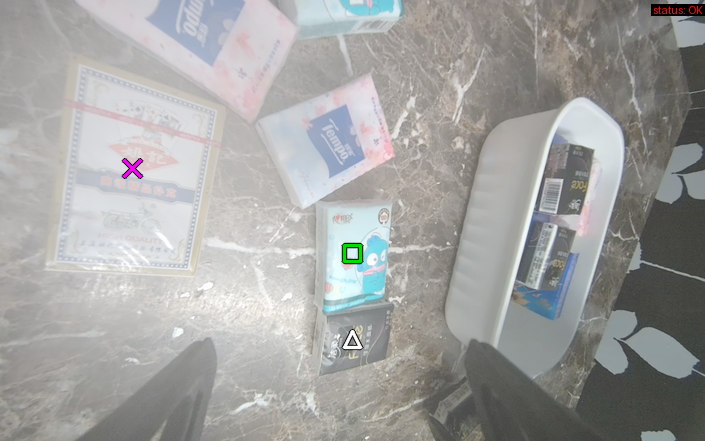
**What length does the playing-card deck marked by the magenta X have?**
3.4in

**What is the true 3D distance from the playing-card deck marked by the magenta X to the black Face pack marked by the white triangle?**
6.7in

